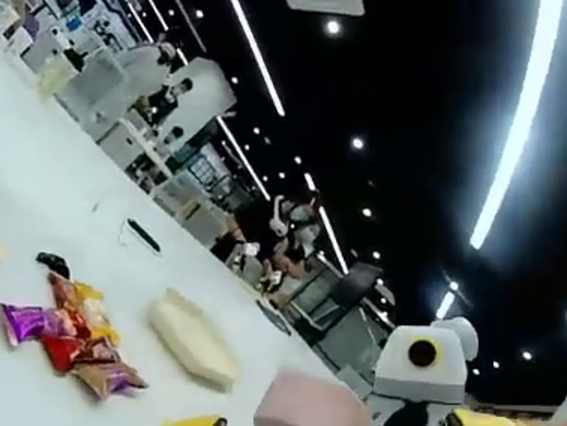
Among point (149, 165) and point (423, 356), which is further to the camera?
point (149, 165)

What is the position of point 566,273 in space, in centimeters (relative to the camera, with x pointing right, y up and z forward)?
(261.3, -44.3, 205.0)

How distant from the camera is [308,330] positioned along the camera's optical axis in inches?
92.07

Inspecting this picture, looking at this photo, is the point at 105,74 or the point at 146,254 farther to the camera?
the point at 105,74

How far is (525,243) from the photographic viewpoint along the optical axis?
2425 millimetres

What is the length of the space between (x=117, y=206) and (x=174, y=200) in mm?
2560

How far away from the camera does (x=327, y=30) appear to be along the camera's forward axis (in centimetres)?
287.9

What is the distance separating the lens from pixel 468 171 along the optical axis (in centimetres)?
263.2

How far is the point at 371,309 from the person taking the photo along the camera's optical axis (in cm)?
486.1

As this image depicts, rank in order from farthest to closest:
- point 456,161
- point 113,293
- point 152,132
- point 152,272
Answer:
point 152,132 > point 456,161 > point 152,272 > point 113,293

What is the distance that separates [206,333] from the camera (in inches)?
22.88

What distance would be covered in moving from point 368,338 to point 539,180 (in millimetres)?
3857

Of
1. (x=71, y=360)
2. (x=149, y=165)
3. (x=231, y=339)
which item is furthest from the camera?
(x=149, y=165)

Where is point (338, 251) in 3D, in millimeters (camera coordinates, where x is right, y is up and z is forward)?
(908, -632, 5198)

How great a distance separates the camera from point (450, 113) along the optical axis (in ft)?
7.839

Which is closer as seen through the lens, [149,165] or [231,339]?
[231,339]

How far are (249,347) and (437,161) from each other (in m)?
2.843

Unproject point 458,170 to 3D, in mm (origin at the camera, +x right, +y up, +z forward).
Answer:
(1668, 477, 2749)

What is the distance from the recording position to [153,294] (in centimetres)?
54.0

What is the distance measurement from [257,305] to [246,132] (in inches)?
183.21

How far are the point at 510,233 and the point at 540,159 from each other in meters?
1.026

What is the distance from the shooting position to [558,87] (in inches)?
52.86

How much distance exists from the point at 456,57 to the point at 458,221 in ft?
6.447
